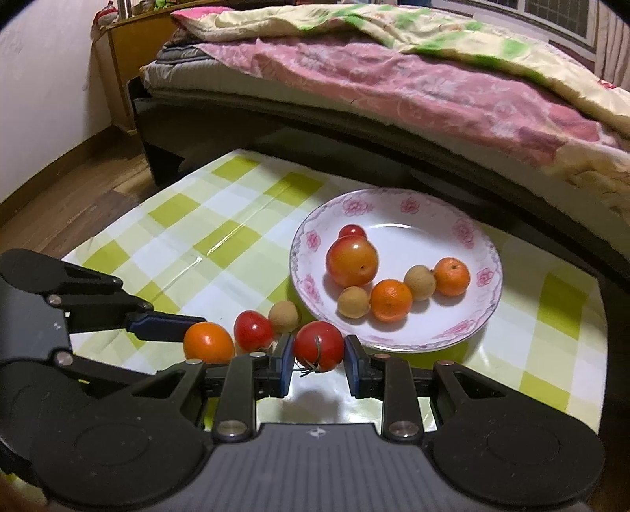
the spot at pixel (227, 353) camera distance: 6in
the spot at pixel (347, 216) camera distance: 11in
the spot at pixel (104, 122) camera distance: 43in
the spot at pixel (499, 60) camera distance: 8in
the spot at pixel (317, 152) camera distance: 14in
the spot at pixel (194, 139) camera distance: 21in
